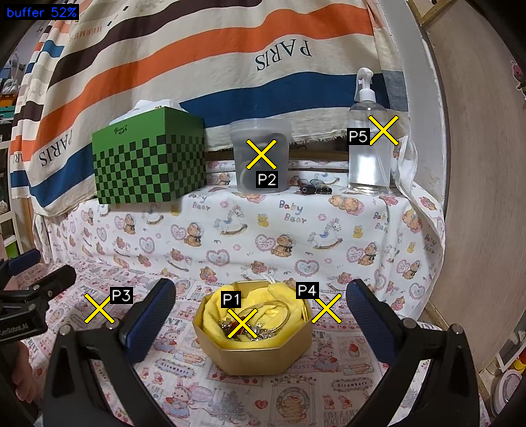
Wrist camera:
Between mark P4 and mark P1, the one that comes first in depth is mark P1.
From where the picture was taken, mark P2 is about 26.4 centimetres away.
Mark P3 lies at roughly 20.9 centimetres from the camera.
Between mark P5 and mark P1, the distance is 33.1 centimetres.
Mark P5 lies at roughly 24.5 centimetres from the camera.
